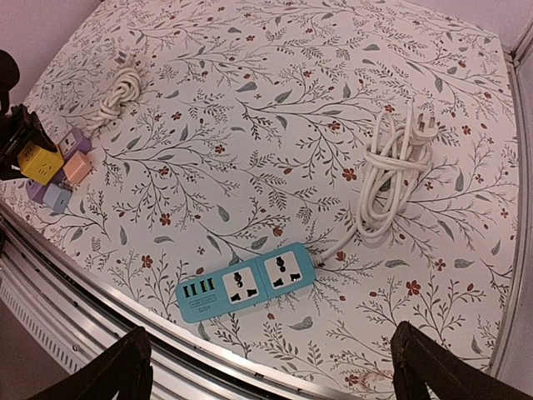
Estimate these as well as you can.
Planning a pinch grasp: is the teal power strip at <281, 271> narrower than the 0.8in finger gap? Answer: no
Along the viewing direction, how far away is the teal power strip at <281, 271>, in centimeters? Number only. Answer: 29.7
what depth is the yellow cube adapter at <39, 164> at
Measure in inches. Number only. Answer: 13.9
